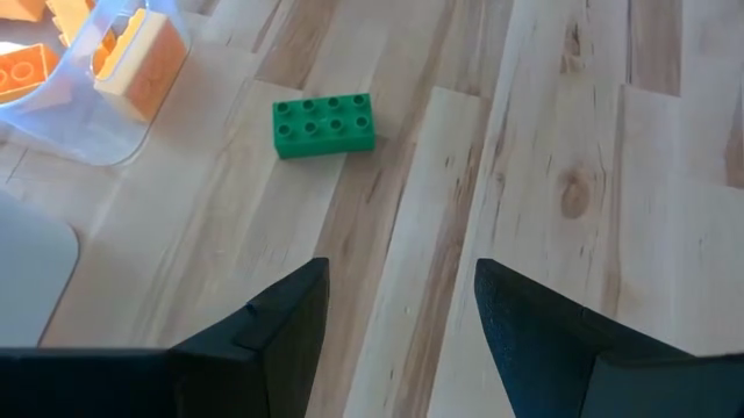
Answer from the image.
tool tip to the orange block at x=29, y=63 (cm) = 29.4
tool tip to the green block at x=323, y=125 (cm) = 15.6
